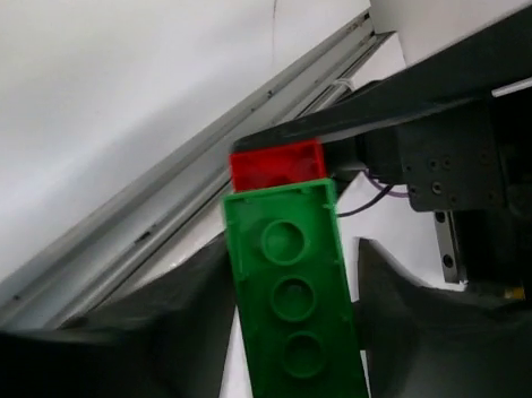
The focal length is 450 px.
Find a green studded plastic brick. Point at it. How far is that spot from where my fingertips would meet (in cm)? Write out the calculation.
Where the fingertips would meet: at (296, 243), depth: about 14.9 cm
Green studded plastic brick: at (295, 309), depth: about 12.4 cm
Ahead = object depth - fingertip depth = 12.4 - 14.9 = -2.5 cm
Right of the fingertips: about 0.1 cm
Down from the fingertips: about 1.6 cm
Distance = sqrt(ahead^2 + right^2 + down^2) = sqrt((-2.5)^2 + 0.1^2 + 1.6^2) = 3.0 cm
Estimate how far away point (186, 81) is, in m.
0.41
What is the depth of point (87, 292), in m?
0.34
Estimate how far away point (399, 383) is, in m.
0.07
